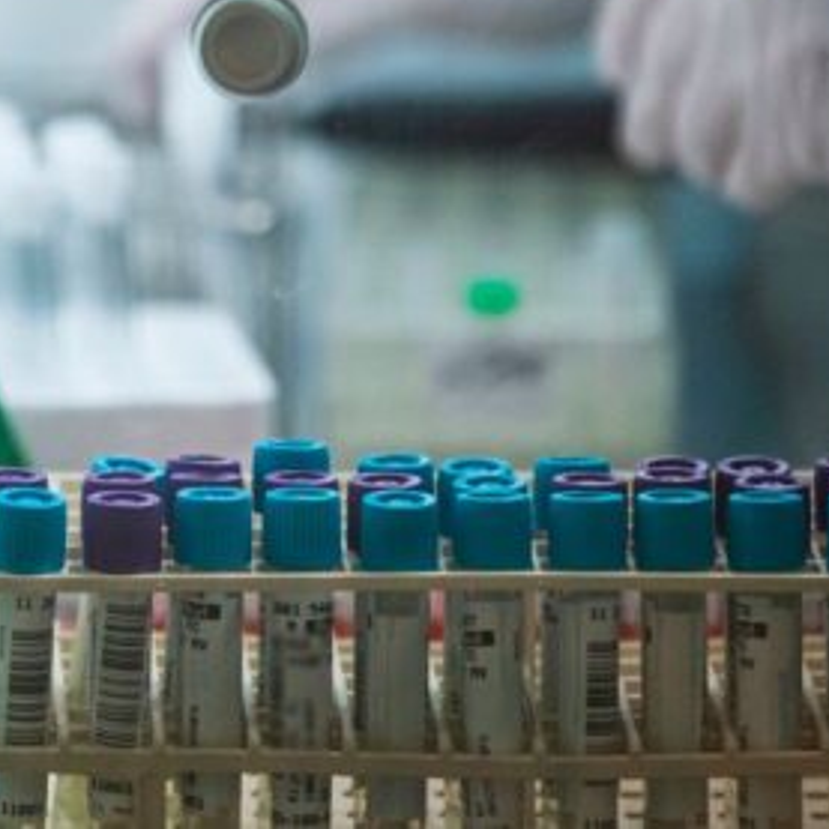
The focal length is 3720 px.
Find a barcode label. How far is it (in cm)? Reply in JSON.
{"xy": [205, 692], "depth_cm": 76.8}
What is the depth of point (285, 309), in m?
1.137
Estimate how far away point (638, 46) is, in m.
1.111
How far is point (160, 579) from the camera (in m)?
0.762
